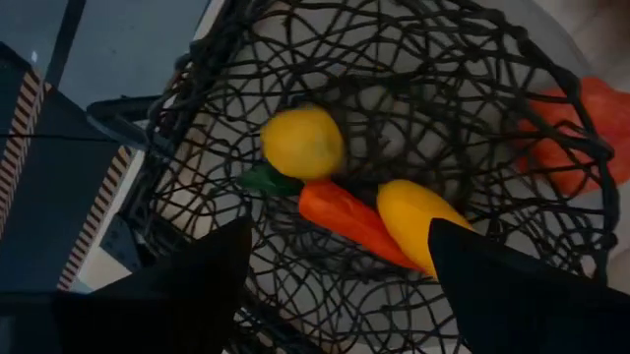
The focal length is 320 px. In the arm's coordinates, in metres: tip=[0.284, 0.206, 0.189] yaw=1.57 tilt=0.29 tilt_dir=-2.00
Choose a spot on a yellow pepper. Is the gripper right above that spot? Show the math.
Yellow pepper: pixel (418, 218)
Where the gripper would land: (385, 154)
Gap right in the picture: about 0.030 m
Gap up in the picture: about -0.040 m
Picture right, in the arm's axes = (cos(yaw), sin(yaw)) = (cos(1.57), sin(1.57)) = (0.001, 1.000)
Picture up, in the arm's axes = (-sin(yaw), cos(yaw)) = (-1.000, 0.001)
Move = gap right * picture right + gap up * picture up = 0.030 * (0.001, 1.000) + (-0.040) * (-1.000, 0.001) = (0.040, 0.030) m
Target = tip + move = (0.284, 0.206) + (0.040, 0.030) = (0.324, 0.236) m
Length of the move = sqrt(0.040^2 + 0.030^2) = 0.050 m
Lined up (within 0.02 m)? 0.050 >= 0.02, so no
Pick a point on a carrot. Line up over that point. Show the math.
Carrot: pixel (346, 218)
Where the gripper would land: (385, 154)
Gap right in the picture: about -0.028 m
Gap up in the picture: about -0.052 m
Picture right, in the arm's axes = (cos(yaw), sin(yaw)) = (cos(1.57), sin(1.57)) = (0.001, 1.000)
Picture up, in the arm's axes = (-sin(yaw), cos(yaw)) = (-1.000, 0.001)
Move = gap right * picture right + gap up * picture up = -0.028 * (0.001, 1.000) + (-0.052) * (-1.000, 0.001) = (0.052, -0.028) m
Target = tip + move = (0.284, 0.206) + (0.052, -0.028) = (0.336, 0.178) m
Length of the move = sqrt(0.052^2 + (-0.028)^2) = 0.059 m
Lined up before the move (within 0.02 m)? 0.059 >= 0.02, so no
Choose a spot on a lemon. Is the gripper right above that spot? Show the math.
Lemon: pixel (302, 143)
Where the gripper would land: (385, 154)
Gap right in the picture: about -0.060 m
Gap up in the picture: about 0.016 m
Picture right, in the arm's axes = (cos(yaw), sin(yaw)) = (cos(1.57), sin(1.57)) = (0.001, 1.000)
Picture up, in the arm's axes = (-sin(yaw), cos(yaw)) = (-1.000, 0.001)
Move = gap right * picture right + gap up * picture up = -0.060 * (0.001, 1.000) + 0.016 * (-1.000, 0.001) = (-0.016, -0.060) m
Target = tip + move = (0.284, 0.206) + (-0.016, -0.060) = (0.268, 0.146) m
Length of the move = sqrt((-0.016)^2 + (-0.060)^2) = 0.062 m
Lined up (within 0.02 m)? 0.062 >= 0.02, so no
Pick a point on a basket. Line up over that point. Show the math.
Basket: pixel (394, 59)
Where the gripper would land: (385, 154)
Gap right in the picture: about 0.004 m
Gap up in the picture: about 0.082 m
Picture right, in the arm's axes = (cos(yaw), sin(yaw)) = (cos(1.57), sin(1.57)) = (0.001, 1.000)
Picture up, in the arm's axes = (-sin(yaw), cos(yaw)) = (-1.000, 0.001)
Move = gap right * picture right + gap up * picture up = 0.004 * (0.001, 1.000) + 0.082 * (-1.000, 0.001) = (-0.082, 0.004) m
Target = tip + move = (0.284, 0.206) + (-0.082, 0.004) = (0.202, 0.210) m
Length of the move = sqrt((-0.082)^2 + 0.004^2) = 0.082 m
Lined up before the move (within 0.02 m)? 0.082 >= 0.02, so no
